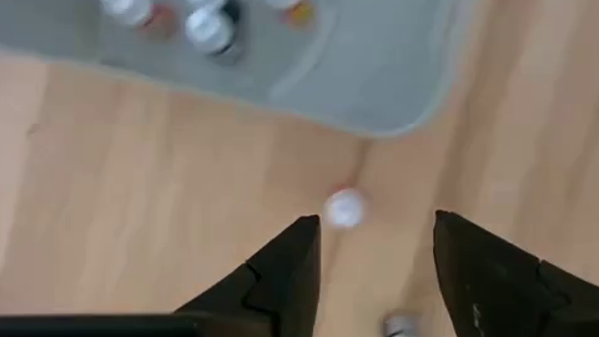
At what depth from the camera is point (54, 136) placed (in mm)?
248

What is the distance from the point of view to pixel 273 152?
8.98 inches

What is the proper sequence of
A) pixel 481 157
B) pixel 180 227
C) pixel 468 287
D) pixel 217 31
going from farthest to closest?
pixel 180 227, pixel 481 157, pixel 217 31, pixel 468 287

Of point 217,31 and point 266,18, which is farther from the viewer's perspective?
point 266,18

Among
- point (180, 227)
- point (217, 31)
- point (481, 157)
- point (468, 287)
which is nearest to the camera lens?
point (468, 287)

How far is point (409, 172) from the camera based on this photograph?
21.6cm

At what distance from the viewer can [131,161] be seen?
0.242 m

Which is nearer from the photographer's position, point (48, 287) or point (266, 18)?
point (266, 18)

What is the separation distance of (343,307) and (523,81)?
158mm

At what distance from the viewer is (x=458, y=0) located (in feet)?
0.665

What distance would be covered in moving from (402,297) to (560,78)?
0.147 metres

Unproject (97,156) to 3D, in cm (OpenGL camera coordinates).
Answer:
(-11.6, 0.7, -24.5)

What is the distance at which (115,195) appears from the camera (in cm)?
24.6

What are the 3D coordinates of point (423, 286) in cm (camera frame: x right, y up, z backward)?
(6.9, -6.5, -22.1)

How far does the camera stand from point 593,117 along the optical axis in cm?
20.0

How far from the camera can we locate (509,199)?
0.686 ft

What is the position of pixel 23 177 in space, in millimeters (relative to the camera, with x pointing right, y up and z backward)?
(-163, -5, -254)

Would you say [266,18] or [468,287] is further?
[266,18]

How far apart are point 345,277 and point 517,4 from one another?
6.89 inches

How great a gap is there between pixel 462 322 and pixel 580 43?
18.8cm

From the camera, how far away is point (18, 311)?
263 millimetres

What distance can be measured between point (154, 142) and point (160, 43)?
0.056 m

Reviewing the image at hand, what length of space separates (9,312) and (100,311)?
0.058 metres
